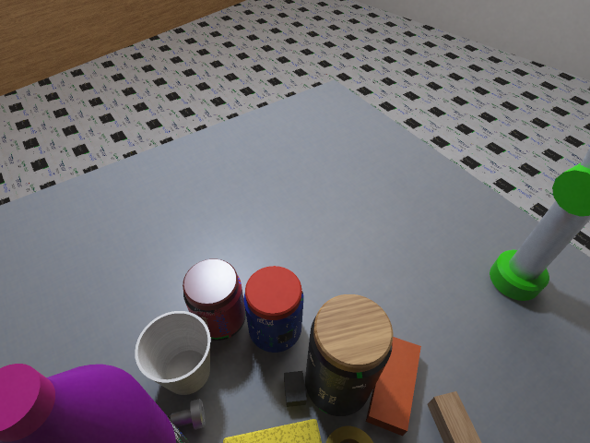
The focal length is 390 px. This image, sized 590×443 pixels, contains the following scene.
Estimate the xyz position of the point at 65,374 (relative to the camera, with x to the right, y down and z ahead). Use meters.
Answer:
(-0.132, 0.087, 0.223)

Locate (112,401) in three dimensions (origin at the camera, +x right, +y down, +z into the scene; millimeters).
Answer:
(-105, 103, 224)

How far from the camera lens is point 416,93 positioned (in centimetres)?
238.4

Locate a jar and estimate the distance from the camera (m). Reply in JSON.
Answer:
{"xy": [216, 297], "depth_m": 0.450}

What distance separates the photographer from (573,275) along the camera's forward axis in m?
0.59

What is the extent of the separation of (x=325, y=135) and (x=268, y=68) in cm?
194.1

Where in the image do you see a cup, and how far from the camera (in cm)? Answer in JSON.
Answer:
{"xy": [175, 352], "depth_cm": 49.6}

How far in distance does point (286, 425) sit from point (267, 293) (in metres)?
0.14

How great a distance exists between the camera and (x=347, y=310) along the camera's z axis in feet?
1.25

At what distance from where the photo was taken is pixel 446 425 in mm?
431

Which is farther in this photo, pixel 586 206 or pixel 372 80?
pixel 372 80

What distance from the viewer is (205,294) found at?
0.45m

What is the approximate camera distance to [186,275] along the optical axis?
0.47m

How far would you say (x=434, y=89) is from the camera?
7.942ft

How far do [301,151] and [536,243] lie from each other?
431 mm

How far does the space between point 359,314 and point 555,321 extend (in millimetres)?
344

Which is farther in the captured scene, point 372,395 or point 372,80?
point 372,80

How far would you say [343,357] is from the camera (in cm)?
35.0
